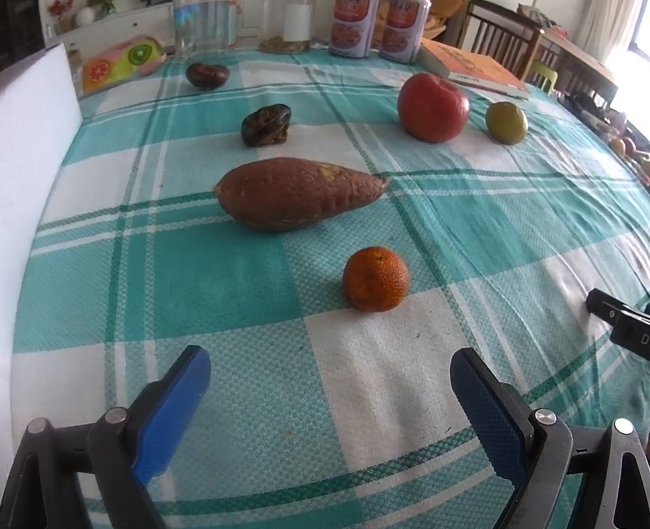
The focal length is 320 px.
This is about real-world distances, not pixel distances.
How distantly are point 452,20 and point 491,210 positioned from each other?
2467mm

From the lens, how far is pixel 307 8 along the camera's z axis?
33.9cm

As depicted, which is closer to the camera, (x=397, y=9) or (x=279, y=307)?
(x=279, y=307)

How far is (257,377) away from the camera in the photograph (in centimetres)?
13.0

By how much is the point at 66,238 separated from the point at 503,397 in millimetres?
243

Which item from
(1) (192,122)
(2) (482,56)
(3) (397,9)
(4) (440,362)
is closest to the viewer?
(4) (440,362)

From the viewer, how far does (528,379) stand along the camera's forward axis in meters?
0.138

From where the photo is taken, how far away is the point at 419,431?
0.396 ft

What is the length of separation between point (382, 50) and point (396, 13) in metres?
0.072

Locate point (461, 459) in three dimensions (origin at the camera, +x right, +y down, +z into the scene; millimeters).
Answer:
(61, 88, 113)

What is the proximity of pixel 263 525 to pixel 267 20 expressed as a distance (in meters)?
0.525

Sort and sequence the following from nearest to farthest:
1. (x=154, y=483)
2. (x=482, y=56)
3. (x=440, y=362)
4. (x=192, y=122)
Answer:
1. (x=154, y=483)
2. (x=440, y=362)
3. (x=192, y=122)
4. (x=482, y=56)

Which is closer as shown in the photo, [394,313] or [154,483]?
[154,483]

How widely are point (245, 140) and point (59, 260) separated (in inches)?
6.23

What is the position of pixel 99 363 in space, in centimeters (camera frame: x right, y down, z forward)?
(-10.8, 4.8, 11.8)

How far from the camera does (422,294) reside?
0.166m

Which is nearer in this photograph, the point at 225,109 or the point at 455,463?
the point at 455,463

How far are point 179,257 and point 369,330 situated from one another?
10.8 cm

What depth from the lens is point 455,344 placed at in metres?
0.148

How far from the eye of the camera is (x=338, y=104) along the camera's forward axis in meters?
0.287

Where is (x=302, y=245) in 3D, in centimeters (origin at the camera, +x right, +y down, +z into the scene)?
(-1.2, -1.0, 17.5)

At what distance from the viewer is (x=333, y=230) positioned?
18.4 cm

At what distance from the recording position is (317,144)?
0.238m
